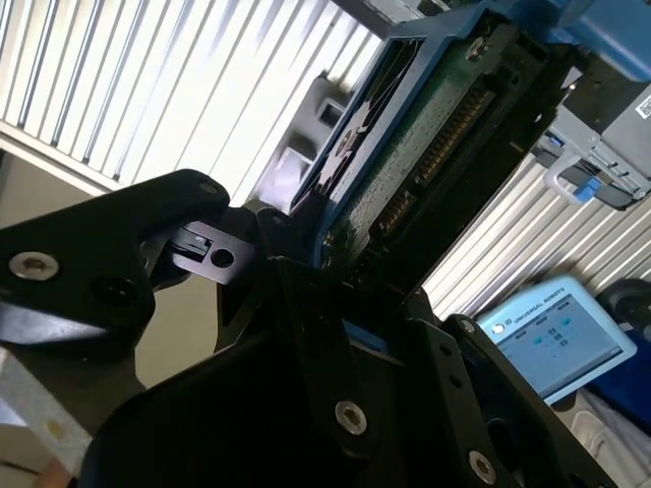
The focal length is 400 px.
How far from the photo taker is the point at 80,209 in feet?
0.278

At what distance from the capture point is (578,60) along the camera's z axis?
0.091 m

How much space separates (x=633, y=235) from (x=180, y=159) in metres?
0.622

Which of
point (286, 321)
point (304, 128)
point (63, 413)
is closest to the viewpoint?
point (63, 413)

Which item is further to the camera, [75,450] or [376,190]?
[376,190]

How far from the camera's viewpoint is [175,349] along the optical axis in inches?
68.57

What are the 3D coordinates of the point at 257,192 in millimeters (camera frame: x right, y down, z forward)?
(-85, -63, 519)

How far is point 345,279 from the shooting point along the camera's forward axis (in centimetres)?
11.5

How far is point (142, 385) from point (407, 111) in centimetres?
10.2

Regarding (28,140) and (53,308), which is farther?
(28,140)

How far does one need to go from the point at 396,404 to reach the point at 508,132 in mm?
70

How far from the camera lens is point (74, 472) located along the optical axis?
0.061 meters

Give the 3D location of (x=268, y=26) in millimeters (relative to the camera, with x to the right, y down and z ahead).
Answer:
(-60, -232, 433)

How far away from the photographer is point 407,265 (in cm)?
11.2

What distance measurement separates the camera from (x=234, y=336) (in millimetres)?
101

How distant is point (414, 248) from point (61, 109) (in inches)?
20.80

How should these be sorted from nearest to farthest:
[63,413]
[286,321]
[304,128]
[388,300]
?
[63,413], [286,321], [388,300], [304,128]

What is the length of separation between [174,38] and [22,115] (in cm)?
21.9

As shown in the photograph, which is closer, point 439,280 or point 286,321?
point 286,321

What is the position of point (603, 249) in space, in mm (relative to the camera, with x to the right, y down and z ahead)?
(398, 12, 566)

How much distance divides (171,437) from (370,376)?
4.7cm

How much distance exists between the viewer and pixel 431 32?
13.0 centimetres

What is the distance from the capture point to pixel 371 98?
17.0 centimetres
